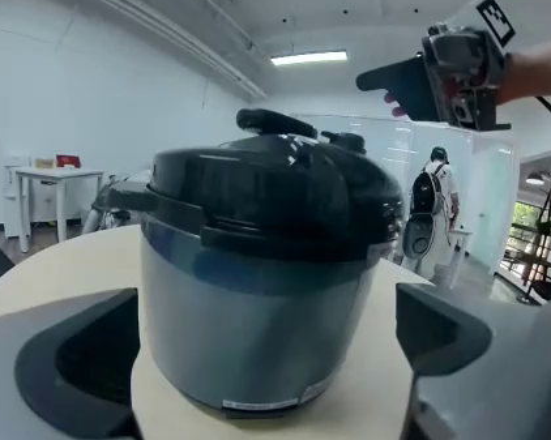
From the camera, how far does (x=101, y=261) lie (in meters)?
0.348

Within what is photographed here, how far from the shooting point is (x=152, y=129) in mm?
2545

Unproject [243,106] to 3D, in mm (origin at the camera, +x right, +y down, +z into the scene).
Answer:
(-781, -2705, 4204)

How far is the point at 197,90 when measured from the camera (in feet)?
9.940

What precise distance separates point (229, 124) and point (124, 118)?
2.250 m

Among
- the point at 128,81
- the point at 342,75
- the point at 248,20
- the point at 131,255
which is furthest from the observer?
the point at 342,75

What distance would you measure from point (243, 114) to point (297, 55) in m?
3.336

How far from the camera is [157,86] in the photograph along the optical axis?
2.367 meters

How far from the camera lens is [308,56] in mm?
2395

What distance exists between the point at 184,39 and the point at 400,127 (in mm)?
3972

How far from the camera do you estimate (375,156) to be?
133.95 inches

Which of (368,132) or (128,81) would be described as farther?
(368,132)

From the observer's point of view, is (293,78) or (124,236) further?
(293,78)

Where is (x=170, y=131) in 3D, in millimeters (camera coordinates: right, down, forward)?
(-1753, -1438, 2830)

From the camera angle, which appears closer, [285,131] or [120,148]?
[285,131]

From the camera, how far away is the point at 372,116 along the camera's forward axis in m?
3.289

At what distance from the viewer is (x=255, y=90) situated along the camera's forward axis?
12.247 feet

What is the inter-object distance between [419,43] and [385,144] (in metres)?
2.007

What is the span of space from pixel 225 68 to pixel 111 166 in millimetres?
2484

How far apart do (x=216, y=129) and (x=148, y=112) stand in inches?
58.88

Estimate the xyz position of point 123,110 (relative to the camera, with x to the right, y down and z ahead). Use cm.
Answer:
(-212.0, -146.0, 206.6)

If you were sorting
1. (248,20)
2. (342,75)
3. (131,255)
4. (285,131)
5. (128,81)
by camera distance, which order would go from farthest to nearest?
(342,75) → (248,20) → (128,81) → (131,255) → (285,131)

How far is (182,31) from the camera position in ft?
5.986
